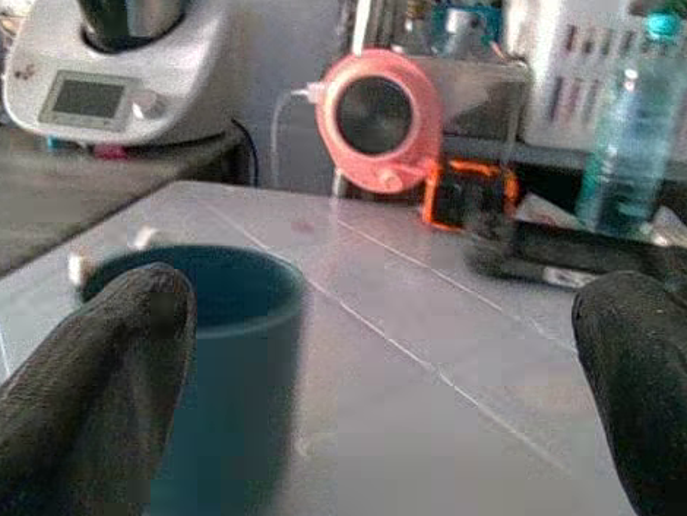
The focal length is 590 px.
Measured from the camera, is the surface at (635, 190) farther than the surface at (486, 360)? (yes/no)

yes

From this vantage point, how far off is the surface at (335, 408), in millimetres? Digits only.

299

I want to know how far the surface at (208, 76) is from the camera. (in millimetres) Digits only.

779

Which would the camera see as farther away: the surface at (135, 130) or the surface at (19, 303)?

surface at (135, 130)

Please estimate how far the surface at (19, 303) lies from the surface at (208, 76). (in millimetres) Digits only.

481

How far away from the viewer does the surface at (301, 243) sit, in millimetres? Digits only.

540

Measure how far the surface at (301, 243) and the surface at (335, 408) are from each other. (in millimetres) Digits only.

260

